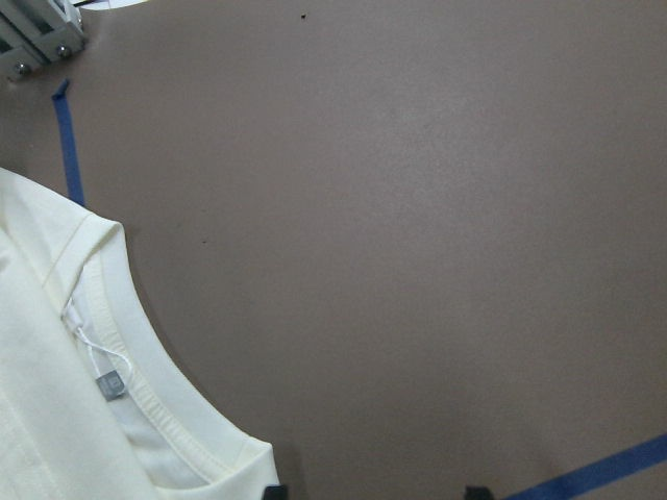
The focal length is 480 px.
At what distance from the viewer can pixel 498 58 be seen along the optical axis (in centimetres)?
30.1

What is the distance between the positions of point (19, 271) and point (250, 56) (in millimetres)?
206

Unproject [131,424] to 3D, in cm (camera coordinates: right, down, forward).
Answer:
(-10.8, 9.4, 25.7)

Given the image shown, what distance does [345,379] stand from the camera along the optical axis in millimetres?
249

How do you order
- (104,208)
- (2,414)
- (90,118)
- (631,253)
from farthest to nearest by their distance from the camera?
(90,118), (104,208), (2,414), (631,253)

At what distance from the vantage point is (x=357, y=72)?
316 millimetres

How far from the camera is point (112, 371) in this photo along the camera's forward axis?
0.271 metres

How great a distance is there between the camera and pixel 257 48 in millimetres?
338

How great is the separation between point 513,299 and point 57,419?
0.833ft

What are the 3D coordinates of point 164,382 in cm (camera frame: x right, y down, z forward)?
(-9.3, 7.3, 26.3)

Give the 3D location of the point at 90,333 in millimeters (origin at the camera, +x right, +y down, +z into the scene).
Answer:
(-143, 50, 281)

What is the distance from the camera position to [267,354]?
261mm

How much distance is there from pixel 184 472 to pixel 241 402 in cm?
4.2

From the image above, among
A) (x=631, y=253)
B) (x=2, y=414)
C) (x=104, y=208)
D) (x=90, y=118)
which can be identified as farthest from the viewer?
(x=90, y=118)

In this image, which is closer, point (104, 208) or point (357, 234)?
point (357, 234)

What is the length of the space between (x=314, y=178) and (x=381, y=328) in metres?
0.101

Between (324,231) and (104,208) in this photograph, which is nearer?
(324,231)

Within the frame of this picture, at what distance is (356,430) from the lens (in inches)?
9.40

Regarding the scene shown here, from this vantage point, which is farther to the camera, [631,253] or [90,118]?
[90,118]

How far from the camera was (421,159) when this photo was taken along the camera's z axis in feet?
0.939

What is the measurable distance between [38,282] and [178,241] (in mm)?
93

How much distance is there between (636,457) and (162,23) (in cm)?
40.2

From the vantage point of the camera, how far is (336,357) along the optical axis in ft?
0.833
